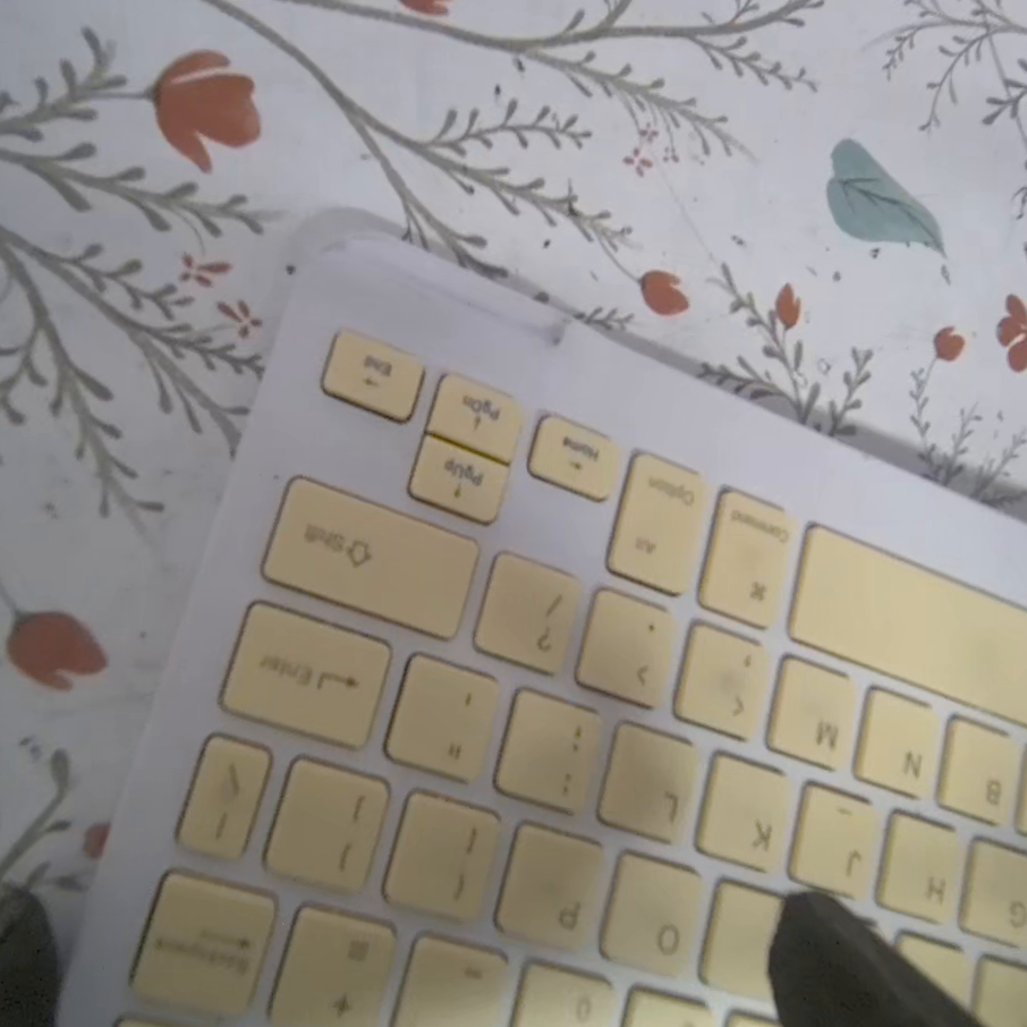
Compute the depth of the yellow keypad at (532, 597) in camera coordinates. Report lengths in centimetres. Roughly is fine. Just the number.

11

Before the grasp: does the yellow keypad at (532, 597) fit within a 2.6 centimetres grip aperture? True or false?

true

